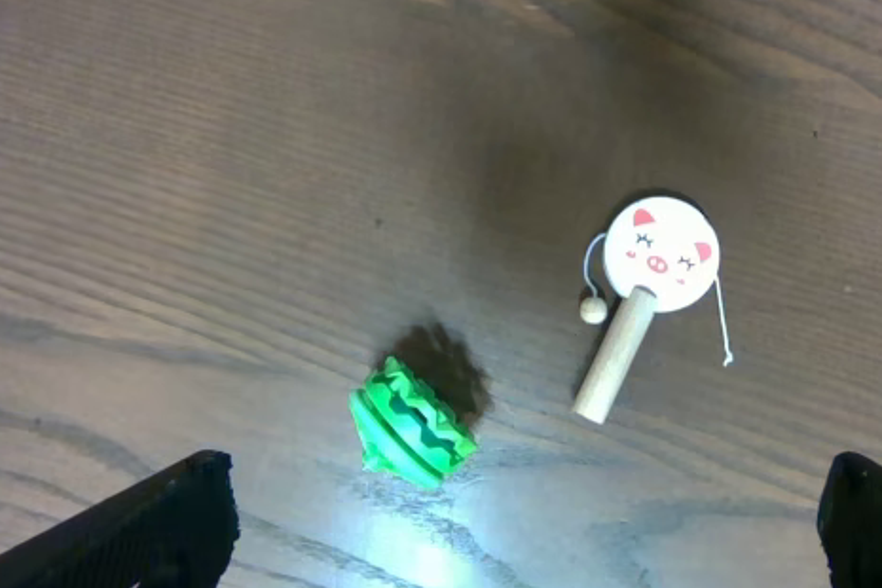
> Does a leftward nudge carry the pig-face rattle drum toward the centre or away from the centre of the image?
toward the centre
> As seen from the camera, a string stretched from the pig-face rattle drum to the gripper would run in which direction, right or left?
left
